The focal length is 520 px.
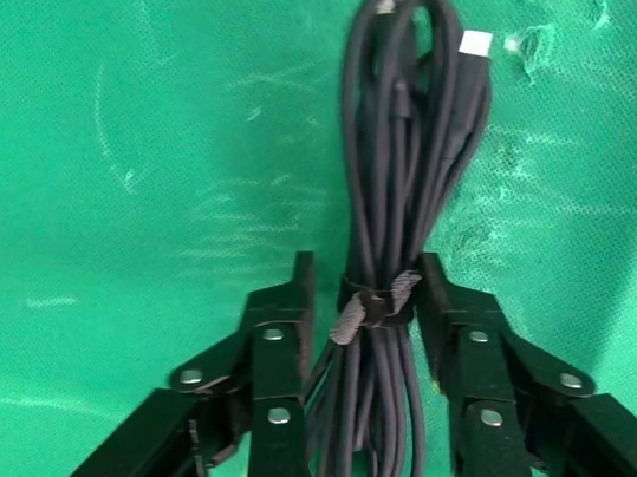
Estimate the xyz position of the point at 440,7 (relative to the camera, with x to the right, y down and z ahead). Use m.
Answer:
(0.034, -0.064, 0.145)

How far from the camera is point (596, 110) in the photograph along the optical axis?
16.4cm

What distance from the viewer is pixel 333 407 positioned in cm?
16.1

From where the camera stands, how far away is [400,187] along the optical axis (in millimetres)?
152

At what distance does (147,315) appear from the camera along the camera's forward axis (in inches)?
7.51

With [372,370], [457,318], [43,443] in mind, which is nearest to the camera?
[457,318]

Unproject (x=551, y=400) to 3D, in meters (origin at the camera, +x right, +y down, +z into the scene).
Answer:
(0.048, 0.033, 0.101)

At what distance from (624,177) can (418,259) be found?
0.08 meters

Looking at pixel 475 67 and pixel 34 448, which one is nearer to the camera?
pixel 475 67

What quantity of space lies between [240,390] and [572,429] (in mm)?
68

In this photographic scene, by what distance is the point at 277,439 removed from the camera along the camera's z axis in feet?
0.29

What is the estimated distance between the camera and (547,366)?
0.356 feet

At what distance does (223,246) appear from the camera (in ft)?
0.60

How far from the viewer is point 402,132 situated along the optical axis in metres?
0.15

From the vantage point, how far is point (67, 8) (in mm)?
172

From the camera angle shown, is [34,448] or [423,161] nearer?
[423,161]

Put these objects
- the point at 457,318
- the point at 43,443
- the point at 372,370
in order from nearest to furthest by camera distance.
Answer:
the point at 457,318 < the point at 372,370 < the point at 43,443

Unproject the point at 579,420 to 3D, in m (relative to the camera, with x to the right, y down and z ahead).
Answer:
(0.050, 0.035, 0.094)

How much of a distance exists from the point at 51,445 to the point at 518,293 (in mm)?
190

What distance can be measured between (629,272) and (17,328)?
22.4cm

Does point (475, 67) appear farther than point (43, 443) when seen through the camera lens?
No

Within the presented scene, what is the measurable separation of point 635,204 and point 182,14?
0.16 m
